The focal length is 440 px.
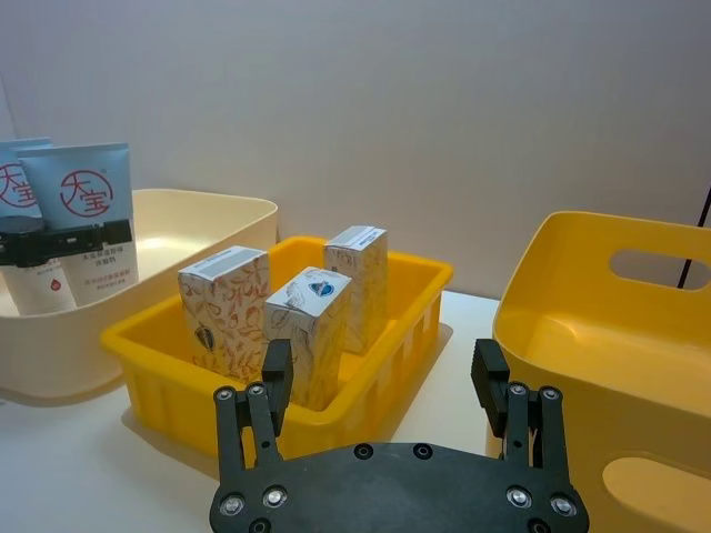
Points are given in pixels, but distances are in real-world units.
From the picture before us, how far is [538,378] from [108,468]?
0.870ft

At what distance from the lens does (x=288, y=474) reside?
0.369 ft

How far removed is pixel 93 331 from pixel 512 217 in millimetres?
404

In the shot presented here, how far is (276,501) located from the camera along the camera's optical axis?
10.7cm

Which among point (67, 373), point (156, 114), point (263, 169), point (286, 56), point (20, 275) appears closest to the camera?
point (67, 373)

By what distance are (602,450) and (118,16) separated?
70.8cm

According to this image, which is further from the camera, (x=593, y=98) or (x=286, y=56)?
(x=286, y=56)

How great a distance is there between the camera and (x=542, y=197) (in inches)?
17.76

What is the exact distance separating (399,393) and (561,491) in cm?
24.5

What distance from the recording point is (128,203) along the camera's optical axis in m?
0.391

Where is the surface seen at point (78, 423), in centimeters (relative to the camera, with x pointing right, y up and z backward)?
(-20.0, -11.3, -30.9)

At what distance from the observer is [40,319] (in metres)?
0.290

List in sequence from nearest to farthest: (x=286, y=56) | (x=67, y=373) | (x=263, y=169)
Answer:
(x=67, y=373) < (x=286, y=56) < (x=263, y=169)

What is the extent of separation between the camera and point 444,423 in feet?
1.057

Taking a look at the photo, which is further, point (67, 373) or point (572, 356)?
point (572, 356)

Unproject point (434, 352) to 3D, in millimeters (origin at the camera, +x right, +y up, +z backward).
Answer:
(71, -80, -403)

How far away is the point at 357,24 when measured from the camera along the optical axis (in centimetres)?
46.1

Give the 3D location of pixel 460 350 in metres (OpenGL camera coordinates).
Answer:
(0.096, -0.079, -0.408)

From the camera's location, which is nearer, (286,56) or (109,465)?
(109,465)

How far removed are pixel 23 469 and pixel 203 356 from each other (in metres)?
0.125

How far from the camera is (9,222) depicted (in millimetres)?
341

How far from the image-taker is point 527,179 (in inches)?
17.74

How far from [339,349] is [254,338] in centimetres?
7.5
